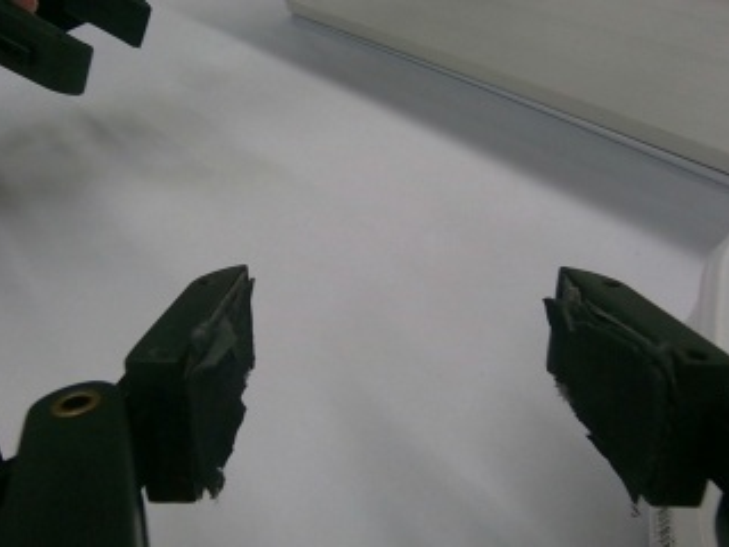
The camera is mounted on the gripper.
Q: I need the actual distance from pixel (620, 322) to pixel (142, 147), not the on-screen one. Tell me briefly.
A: Looks like 30.2 centimetres.
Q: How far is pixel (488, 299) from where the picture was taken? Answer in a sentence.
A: I'd say 20.5 centimetres.
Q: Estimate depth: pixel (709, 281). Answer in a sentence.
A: It's 12.4 centimetres away.
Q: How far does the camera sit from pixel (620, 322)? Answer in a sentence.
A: Pixel (620, 322) sits about 7.9 centimetres away.
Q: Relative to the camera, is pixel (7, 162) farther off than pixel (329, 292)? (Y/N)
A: Y.
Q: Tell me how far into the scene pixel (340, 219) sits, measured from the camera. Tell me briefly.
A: 24.5 centimetres.
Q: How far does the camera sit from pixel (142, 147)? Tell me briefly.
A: Maybe 30.6 centimetres.
